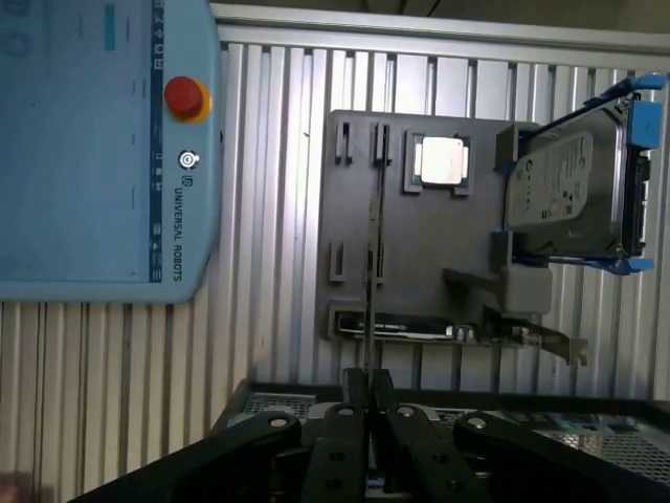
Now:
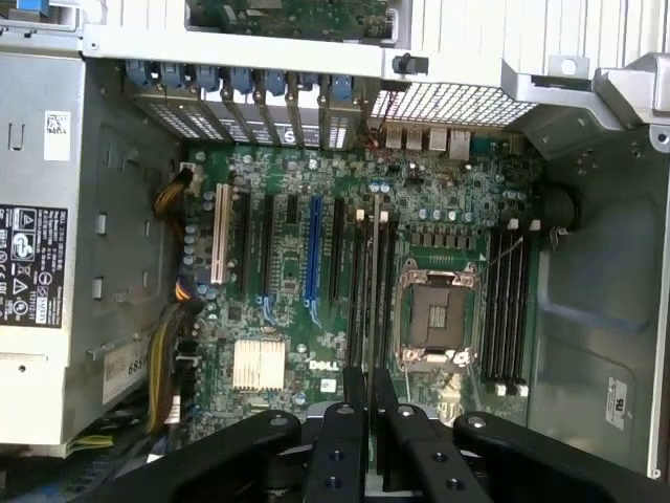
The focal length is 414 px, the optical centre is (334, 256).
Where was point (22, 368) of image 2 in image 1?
out of view
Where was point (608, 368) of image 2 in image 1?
out of view
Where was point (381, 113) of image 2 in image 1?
hidden
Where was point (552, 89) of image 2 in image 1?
out of view
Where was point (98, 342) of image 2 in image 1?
out of view
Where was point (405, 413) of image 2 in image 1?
on the gripper
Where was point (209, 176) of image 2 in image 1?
hidden
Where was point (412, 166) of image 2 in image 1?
hidden
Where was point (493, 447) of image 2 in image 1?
on the gripper
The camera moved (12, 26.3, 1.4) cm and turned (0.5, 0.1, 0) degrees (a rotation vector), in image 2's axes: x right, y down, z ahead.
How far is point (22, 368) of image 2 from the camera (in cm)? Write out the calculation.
Match in image 1: out of view, so can't triangulate
Depth by eye ≈ 21.9 cm
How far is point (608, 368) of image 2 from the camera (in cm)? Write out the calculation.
Match in image 1: out of view, so can't triangulate
Depth by eye ≈ 28.1 cm
